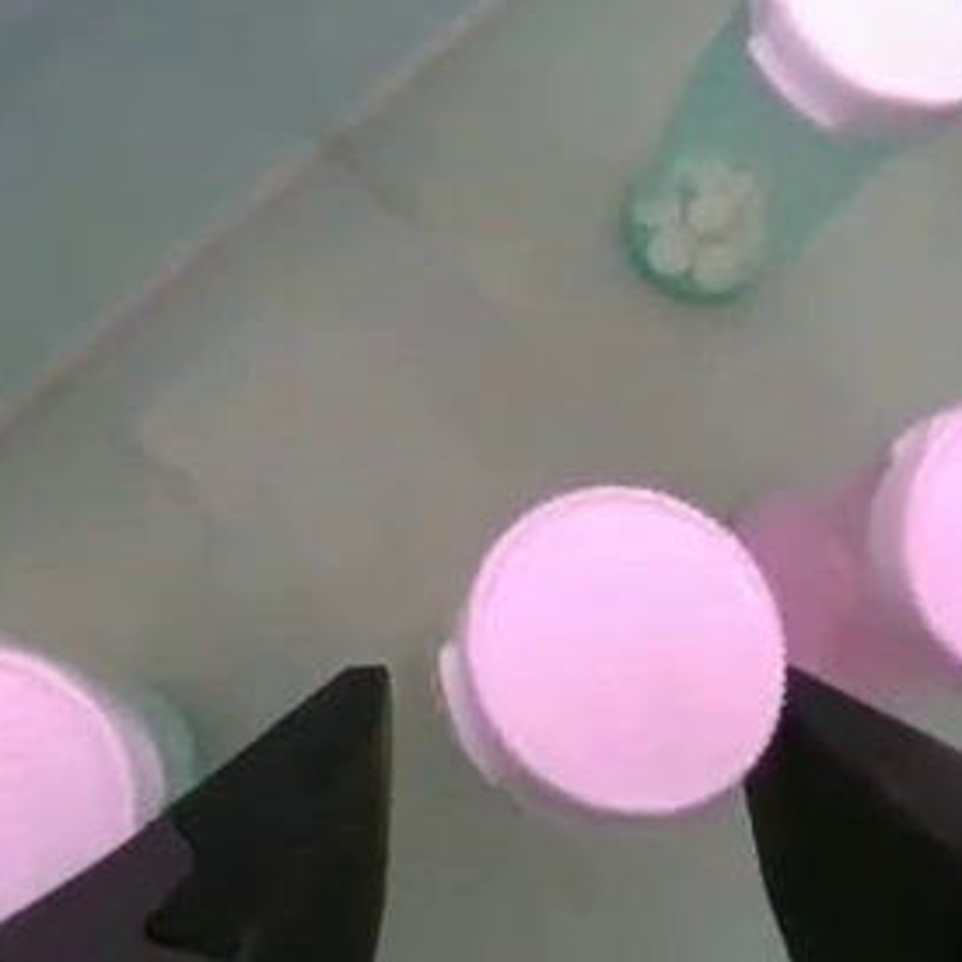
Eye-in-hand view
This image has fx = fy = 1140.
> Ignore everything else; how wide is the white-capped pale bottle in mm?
approx. 25 millimetres
